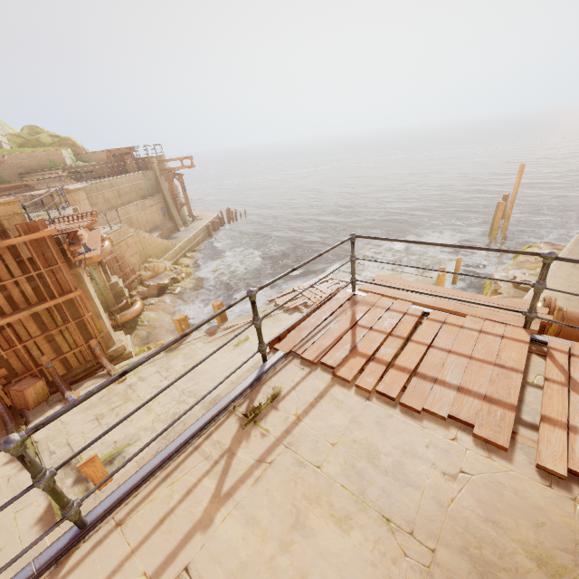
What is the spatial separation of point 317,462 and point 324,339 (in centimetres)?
153

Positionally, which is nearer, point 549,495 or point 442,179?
point 549,495

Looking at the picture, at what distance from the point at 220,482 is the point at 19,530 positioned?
5.99 m

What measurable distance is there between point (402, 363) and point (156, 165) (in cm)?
3060

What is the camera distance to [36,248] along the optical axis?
7.97 metres

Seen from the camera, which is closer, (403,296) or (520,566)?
(520,566)

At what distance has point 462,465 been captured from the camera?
221cm

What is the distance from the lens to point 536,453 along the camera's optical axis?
7.29 feet

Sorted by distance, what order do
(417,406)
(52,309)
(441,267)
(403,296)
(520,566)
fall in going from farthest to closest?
(441,267)
(52,309)
(403,296)
(417,406)
(520,566)

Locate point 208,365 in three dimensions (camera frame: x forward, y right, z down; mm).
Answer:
(9930, -2777, 2622)

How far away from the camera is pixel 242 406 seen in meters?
2.94

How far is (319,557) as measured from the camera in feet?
5.98

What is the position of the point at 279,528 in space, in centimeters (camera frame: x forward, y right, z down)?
(198, -7, 164)

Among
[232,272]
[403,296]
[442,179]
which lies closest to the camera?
[403,296]

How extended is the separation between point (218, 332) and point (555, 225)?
30.5m

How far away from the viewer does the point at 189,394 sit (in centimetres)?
855

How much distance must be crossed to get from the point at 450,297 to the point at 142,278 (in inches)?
770

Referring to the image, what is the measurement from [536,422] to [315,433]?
1.86 m

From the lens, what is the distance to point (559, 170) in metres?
46.0

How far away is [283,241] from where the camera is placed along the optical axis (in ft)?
100

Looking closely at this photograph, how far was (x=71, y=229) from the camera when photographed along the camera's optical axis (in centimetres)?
876

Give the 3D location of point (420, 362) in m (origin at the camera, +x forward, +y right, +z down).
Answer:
(3.20, 1.45, 0.81)

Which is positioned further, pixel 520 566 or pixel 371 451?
pixel 371 451
